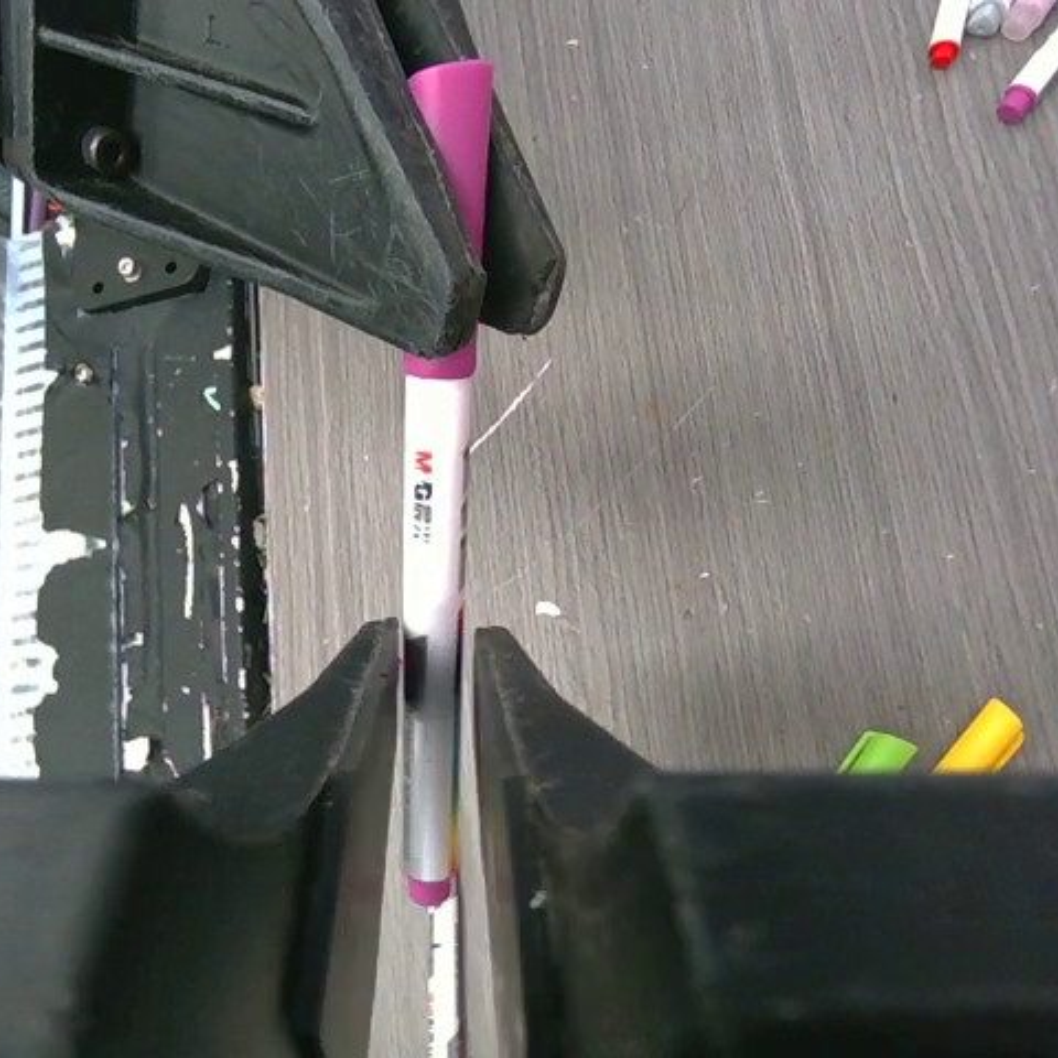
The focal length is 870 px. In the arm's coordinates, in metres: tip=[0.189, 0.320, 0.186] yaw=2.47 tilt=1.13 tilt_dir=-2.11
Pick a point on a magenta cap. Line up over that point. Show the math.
Magenta cap: pixel (1019, 100)
Where the gripper would land: (433, 642)
Error right in the picture ≈ 0.164 m
Error up in the picture ≈ 0.197 m
Picture right, in the arm's axes = (cos(yaw), sin(yaw)) = (cos(2.47), sin(2.47)) = (-0.783, 0.622)
Picture up, in the arm's axes = (-sin(yaw), cos(yaw)) = (-0.622, -0.783)
Move = error right × picture right + error up × picture up = 0.164 × (-0.783, 0.622) + 0.197 × (-0.622, -0.783) = (-0.251, -0.052) m
Target = tip + move = (0.189, 0.320) + (-0.251, -0.052) = (-0.062, 0.268) m
Distance to move = √((-0.251)² + (-0.052)²) = 0.256 m
Already lined up (within 0.02 m)? 0.256 ≥ 0.02, so no
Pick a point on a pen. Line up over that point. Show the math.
Pen: pixel (455, 89)
Where the gripper would land: (433, 642)
Error right in the picture ≈ 0.018 m
Error up in the picture ≈ 0.067 m
Picture right, in the arm's axes = (cos(yaw), sin(yaw)) = (cos(2.47), sin(2.47)) = (-0.783, 0.622)
Picture up, in the arm's axes = (-sin(yaw), cos(yaw)) = (-0.622, -0.783)
Move = error right × picture right + error up × picture up = 0.018 × (-0.783, 0.622) + 0.067 × (-0.622, -0.783) = (-0.056, -0.041) m
Target = tip + move = (0.189, 0.320) + (-0.056, -0.041) = (0.133, 0.279) m
Distance to move = √((-0.056)² + (-0.041)²) = 0.069 m
Already lined up (within 0.02 m)? 0.069 ≥ 0.02, so no
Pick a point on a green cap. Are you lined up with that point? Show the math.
Green cap: pixel (871, 750)
Where the gripper would land: (433, 642)
Error right in the picture ≈ 0.096 m
Error up in the picture ≈ -0.020 m
Picture right, in the arm's axes = (cos(yaw), sin(yaw)) = (cos(2.47), sin(2.47)) = (-0.783, 0.622)
Picture up, in the arm's axes = (-sin(yaw), cos(yaw)) = (-0.622, -0.783)
Move = error right × picture right + error up × picture up = 0.096 × (-0.783, 0.622) + (-0.020) × (-0.622, -0.783) = (-0.063, 0.075) m
Target = tip + move = (0.189, 0.320) + (-0.063, 0.075) = (0.126, 0.395) m
Distance to move = √((-0.063)² + 0.075²) = 0.098 m
Lined up (within 0.02 m)? 0.098 ≥ 0.02, so no
